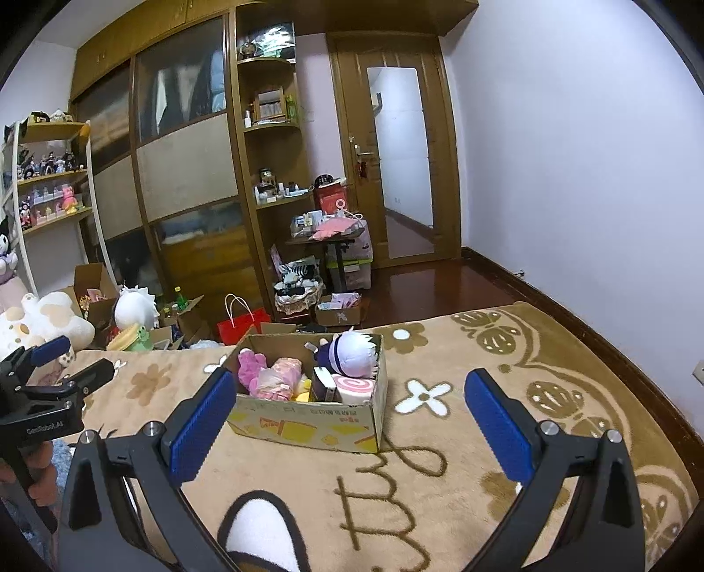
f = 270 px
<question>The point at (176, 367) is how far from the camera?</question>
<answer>0.56 m</answer>
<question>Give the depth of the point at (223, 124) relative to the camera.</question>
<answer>1.12 m</answer>
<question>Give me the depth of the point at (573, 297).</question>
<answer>1.05 m</answer>
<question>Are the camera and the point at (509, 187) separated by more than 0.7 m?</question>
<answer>Yes</answer>
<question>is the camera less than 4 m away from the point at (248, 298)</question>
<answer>Yes</answer>
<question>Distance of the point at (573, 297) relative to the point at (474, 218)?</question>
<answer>1.13 m</answer>
